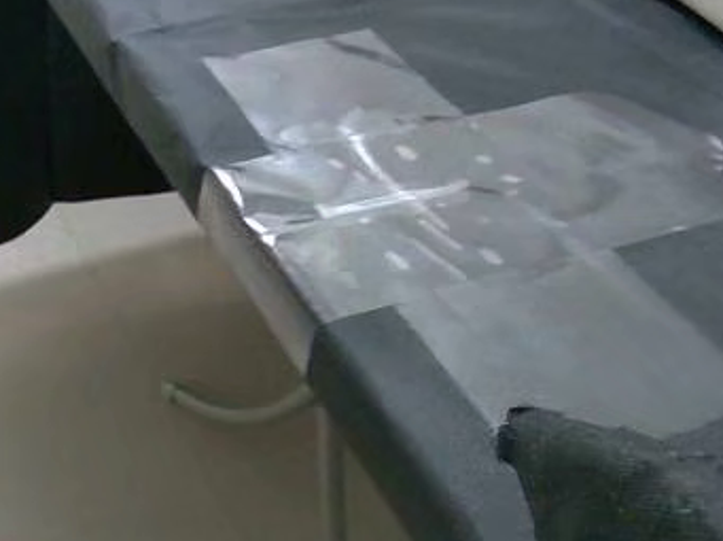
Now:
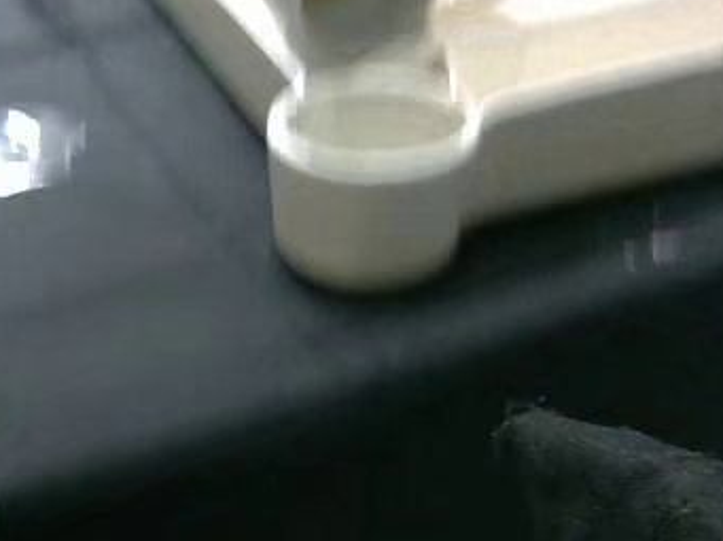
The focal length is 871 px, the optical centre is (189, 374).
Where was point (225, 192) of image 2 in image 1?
out of view
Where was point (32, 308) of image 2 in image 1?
out of view
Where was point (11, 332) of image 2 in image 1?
out of view
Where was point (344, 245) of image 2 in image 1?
out of view
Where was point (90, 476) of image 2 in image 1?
out of view
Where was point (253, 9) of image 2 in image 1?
out of view
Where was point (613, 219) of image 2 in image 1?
out of view
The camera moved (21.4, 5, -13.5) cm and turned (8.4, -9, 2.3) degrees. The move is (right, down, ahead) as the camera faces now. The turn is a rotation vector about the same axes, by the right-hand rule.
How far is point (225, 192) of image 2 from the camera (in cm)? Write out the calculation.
In image 1: out of view, so can't triangulate
Estimated depth ~ 28.1 cm
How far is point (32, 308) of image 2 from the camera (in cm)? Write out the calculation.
In image 1: out of view, so can't triangulate
Estimated depth ~ 24.1 cm
